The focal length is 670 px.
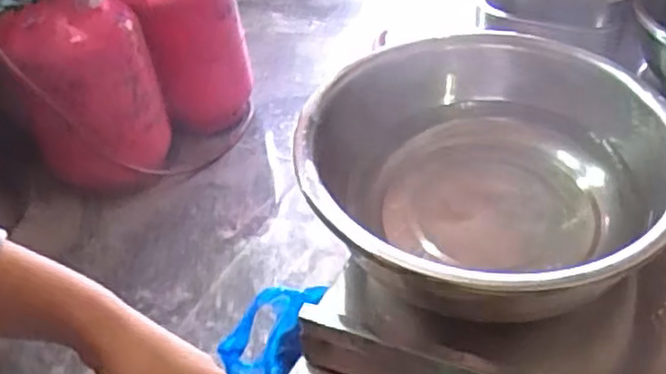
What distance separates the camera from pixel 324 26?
2.683m

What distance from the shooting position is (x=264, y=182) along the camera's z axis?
80.95 inches

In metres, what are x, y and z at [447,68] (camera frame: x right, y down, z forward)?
(0.141, -0.146, 0.809)

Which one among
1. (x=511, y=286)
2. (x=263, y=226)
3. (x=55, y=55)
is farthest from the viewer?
(x=263, y=226)

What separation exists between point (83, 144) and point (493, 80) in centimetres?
124.0

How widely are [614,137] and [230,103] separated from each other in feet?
4.970

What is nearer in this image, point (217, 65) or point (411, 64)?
point (411, 64)

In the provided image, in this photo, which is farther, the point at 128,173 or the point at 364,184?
the point at 128,173

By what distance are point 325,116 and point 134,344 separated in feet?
1.231

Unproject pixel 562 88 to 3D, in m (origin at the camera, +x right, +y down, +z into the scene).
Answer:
(0.278, -0.119, 0.780)

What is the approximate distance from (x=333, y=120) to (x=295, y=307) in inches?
21.73

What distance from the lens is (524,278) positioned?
0.526m

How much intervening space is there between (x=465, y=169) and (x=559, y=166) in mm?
110

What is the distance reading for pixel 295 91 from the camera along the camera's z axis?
7.519ft

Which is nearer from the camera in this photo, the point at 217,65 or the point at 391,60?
the point at 391,60

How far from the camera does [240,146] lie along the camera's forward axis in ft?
6.949

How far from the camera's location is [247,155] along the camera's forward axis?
210.2cm

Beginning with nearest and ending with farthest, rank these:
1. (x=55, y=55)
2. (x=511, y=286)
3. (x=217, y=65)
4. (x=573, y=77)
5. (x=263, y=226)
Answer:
(x=511, y=286), (x=573, y=77), (x=55, y=55), (x=263, y=226), (x=217, y=65)

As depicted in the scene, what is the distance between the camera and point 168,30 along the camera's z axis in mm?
1957

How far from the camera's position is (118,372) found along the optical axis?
0.444 meters

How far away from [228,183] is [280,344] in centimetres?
87.9

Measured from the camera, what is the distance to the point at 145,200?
2008 mm

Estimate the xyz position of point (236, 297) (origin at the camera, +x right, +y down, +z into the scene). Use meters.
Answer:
(-0.224, 0.266, 1.760)
